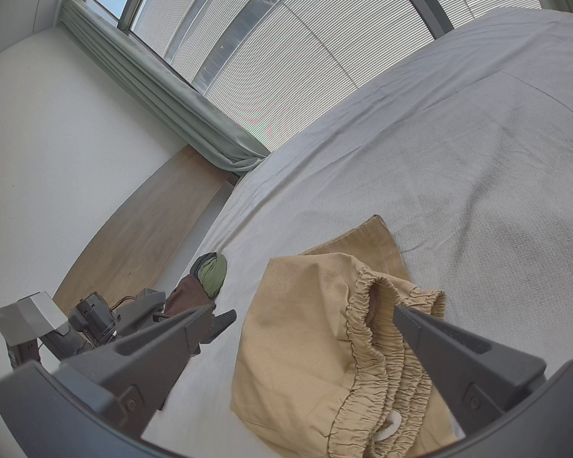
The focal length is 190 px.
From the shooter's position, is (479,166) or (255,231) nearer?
(479,166)

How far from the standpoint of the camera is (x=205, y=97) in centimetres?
112.0

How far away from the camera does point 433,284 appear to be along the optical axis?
5.84 inches

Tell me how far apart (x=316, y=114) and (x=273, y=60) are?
1.380 ft

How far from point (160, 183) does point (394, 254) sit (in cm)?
127.2

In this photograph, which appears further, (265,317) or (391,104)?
(391,104)

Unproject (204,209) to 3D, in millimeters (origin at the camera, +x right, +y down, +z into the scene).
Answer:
(-525, -121, 1206)

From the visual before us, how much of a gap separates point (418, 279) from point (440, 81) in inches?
19.06

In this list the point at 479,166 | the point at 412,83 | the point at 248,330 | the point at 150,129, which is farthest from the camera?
the point at 150,129

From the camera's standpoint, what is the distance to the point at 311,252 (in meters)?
0.284

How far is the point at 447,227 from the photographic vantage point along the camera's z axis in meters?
0.163

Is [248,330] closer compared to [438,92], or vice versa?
[248,330]

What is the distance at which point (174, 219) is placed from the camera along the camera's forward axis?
41.57 inches

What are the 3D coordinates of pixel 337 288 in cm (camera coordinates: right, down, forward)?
(4.9, 6.0, 18.6)

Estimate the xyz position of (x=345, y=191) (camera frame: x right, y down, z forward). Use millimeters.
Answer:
(110, -70, 350)

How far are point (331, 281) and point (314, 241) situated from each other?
13.8cm

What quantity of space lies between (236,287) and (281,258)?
20.6cm

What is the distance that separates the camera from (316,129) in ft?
2.729

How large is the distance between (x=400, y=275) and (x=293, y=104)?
1.222m

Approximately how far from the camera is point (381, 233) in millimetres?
214

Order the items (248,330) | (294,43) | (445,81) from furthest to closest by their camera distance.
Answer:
(294,43) > (445,81) > (248,330)

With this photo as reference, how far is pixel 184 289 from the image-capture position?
57.5 centimetres

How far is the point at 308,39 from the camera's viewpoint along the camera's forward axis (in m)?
0.770
